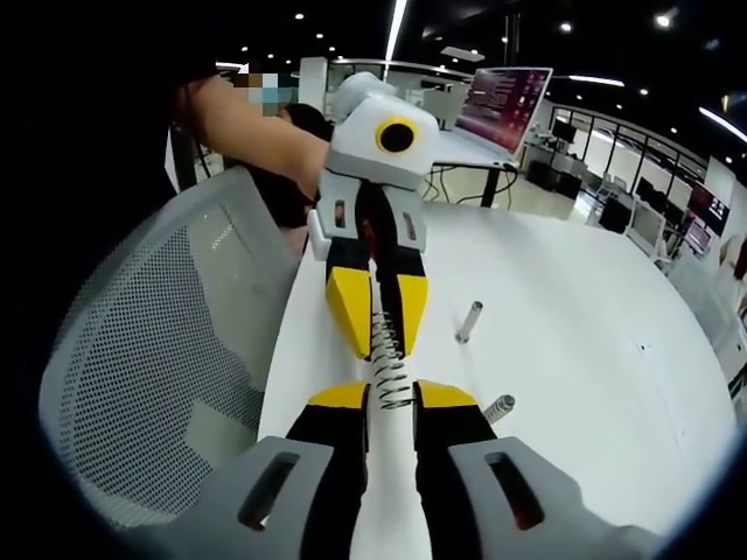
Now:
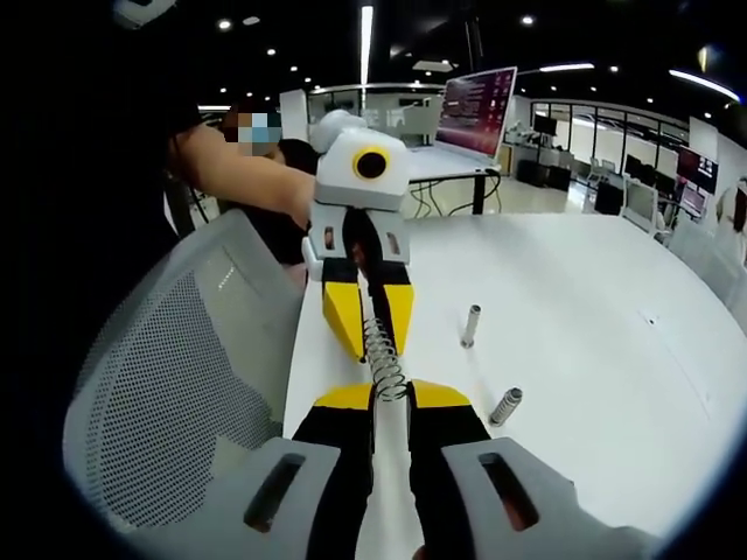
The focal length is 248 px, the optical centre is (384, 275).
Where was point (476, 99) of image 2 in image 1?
[505, 93]
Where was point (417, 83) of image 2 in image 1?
[442, 68]
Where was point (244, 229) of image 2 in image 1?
[246, 188]
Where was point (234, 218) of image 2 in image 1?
[237, 176]
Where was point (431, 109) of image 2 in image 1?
[452, 95]
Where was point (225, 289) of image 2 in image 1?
[219, 250]
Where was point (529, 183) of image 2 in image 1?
[538, 185]
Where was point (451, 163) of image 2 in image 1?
[469, 152]
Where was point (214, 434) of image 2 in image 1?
[192, 400]
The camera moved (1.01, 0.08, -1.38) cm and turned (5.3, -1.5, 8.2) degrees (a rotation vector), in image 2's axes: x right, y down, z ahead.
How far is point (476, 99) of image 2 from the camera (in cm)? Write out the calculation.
Same point in image 1: (505, 93)
Lens distortion: too large to triangulate
Depth by eye: about 47.0 cm
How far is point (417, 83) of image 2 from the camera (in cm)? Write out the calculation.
Same point in image 1: (442, 68)
Lens distortion: too large to triangulate
Depth by eye: about 440.2 cm
